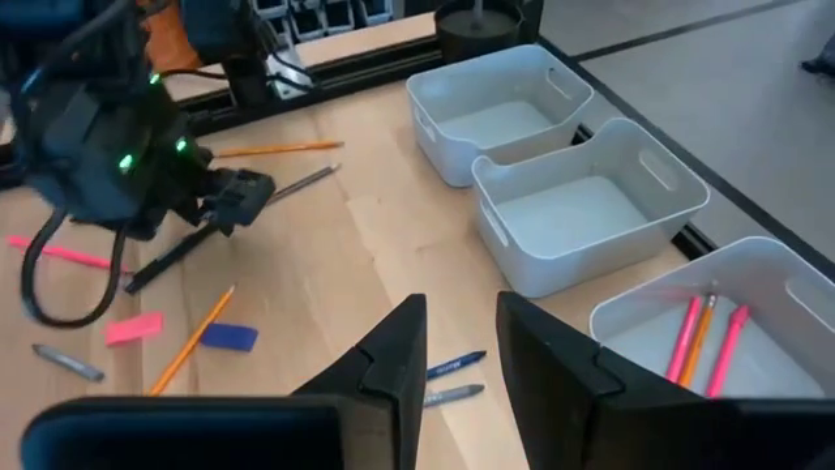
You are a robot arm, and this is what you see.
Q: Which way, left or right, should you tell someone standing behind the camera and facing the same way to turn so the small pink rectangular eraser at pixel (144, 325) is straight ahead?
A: left
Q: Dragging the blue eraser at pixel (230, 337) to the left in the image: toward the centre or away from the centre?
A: away from the centre
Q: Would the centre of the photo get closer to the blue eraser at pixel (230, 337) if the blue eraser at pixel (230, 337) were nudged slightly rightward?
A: yes
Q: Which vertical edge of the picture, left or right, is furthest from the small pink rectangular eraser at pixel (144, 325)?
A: right
